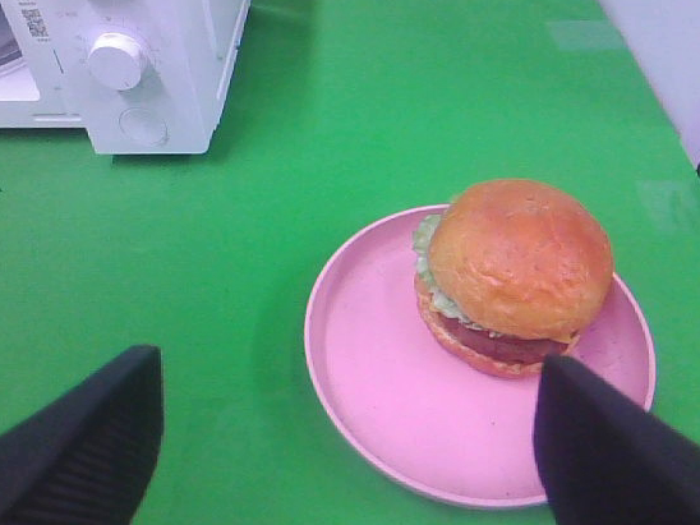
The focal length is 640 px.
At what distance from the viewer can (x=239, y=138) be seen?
55.0 cm

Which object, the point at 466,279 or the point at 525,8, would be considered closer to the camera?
the point at 466,279

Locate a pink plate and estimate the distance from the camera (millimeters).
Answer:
(373, 418), 380 millimeters

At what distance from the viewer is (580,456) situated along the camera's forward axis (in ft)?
0.344

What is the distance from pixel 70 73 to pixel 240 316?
21.6 centimetres

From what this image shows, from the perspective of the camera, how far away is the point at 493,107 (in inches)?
22.58

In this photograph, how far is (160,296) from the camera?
1.459 feet

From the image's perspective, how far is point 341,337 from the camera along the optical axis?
414mm

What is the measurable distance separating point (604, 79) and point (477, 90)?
0.404ft

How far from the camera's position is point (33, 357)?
41.7cm

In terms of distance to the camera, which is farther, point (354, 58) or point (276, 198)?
point (354, 58)

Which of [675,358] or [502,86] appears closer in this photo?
[675,358]

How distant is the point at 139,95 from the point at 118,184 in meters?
0.081

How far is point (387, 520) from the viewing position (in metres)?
0.349

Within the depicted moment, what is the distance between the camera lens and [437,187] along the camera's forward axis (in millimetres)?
510

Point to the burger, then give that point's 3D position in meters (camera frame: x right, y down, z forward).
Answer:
(515, 271), at (0.086, 0.005, 0.331)

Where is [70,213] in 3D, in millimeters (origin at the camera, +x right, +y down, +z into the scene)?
(-215, -38, 496)

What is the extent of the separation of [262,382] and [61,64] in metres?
0.268

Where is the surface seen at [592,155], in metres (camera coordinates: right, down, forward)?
(0.203, -0.090, 0.532)
